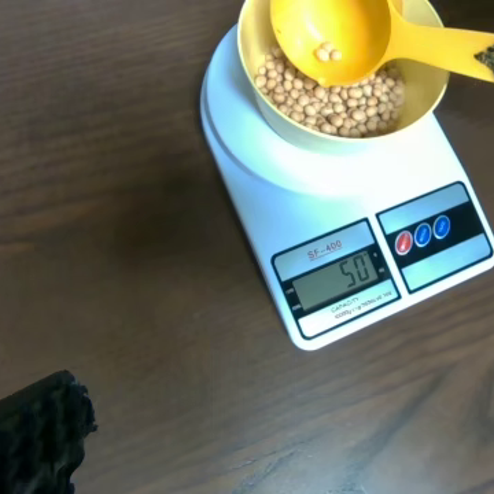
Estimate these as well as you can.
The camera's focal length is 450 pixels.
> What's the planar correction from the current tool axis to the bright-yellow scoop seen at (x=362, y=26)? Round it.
right 3 cm, then up 7 cm
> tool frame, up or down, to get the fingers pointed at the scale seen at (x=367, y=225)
down
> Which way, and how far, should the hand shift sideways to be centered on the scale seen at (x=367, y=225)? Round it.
right 4 cm
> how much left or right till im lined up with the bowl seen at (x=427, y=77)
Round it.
right 7 cm
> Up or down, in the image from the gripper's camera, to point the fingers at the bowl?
up
